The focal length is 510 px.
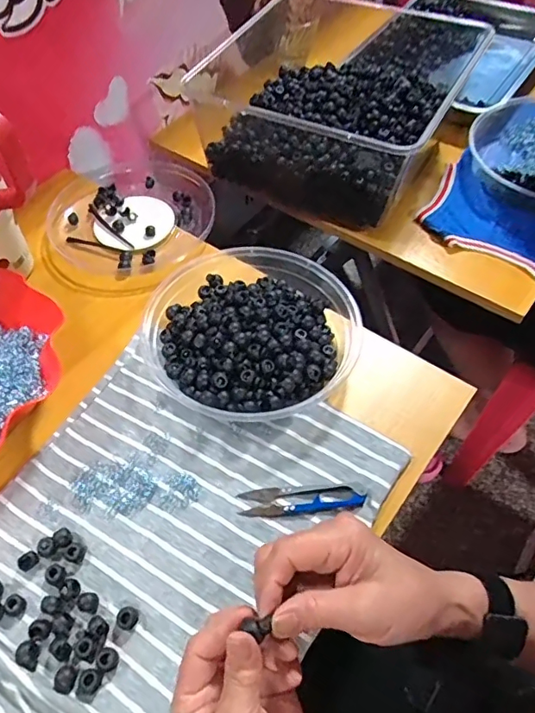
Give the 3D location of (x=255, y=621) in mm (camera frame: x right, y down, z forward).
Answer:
(-7, 163, 306)

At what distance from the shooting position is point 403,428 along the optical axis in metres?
0.505

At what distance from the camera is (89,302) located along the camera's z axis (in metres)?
0.555

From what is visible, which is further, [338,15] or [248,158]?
[338,15]

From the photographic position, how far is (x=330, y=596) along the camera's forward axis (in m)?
0.307

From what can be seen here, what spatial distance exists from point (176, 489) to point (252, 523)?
6.9cm

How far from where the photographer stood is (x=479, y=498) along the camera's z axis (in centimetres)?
99.6

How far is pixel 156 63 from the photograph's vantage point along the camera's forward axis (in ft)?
2.477

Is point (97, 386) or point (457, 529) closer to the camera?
point (97, 386)

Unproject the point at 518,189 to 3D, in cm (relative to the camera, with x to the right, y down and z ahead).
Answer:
(31.1, -20.7, 67.1)

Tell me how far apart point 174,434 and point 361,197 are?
14.50 inches

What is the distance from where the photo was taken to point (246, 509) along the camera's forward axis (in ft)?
1.363

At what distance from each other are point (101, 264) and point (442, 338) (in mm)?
611

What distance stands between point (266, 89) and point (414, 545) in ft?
2.665

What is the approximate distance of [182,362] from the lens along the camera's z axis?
1.556 feet

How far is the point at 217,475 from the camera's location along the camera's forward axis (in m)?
0.433

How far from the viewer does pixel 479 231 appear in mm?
677

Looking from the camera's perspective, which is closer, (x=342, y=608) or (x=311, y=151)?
(x=342, y=608)

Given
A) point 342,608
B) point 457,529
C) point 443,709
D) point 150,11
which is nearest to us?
point 342,608

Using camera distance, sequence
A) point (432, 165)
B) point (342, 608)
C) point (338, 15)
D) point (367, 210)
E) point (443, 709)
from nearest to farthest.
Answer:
point (342, 608), point (443, 709), point (367, 210), point (432, 165), point (338, 15)

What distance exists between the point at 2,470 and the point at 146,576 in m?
0.161

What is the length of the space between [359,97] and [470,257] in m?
0.244

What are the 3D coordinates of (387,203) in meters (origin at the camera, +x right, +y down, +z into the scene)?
(0.141, -0.181, 0.626)
